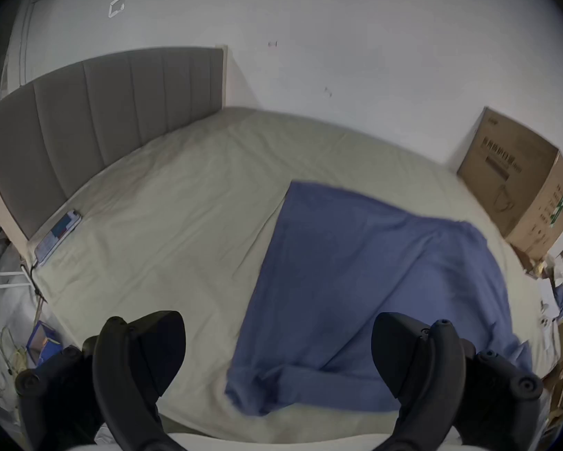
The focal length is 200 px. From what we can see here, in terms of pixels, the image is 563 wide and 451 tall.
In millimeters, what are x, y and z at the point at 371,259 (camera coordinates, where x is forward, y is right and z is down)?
(311, 155, 58)

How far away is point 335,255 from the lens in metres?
0.310

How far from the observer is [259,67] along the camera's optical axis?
839 millimetres

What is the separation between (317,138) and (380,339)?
0.758m

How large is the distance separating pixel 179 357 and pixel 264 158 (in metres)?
0.512

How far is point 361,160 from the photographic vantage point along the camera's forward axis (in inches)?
24.40

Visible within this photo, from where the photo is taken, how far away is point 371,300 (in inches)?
10.02

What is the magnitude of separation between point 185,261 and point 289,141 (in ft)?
1.758

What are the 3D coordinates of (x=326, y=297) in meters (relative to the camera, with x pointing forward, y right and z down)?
(0.253, 0.062, 0.099)

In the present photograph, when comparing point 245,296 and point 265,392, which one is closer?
point 265,392

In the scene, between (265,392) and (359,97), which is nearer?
(265,392)

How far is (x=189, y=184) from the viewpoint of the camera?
1.314ft

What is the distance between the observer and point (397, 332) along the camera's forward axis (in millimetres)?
70

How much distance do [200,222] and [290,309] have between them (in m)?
0.210

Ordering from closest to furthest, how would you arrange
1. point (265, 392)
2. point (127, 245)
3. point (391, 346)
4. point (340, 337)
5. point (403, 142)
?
point (391, 346), point (265, 392), point (340, 337), point (127, 245), point (403, 142)

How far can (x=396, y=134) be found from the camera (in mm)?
902

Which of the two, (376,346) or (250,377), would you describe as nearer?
(376,346)

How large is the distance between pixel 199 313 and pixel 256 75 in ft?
3.747

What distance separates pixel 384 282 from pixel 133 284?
382mm

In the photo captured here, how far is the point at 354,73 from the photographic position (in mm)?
755

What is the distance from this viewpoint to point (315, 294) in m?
0.256

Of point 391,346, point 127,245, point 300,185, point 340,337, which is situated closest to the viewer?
point 391,346

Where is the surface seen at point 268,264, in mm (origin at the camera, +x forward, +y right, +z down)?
(284, -19, 58)
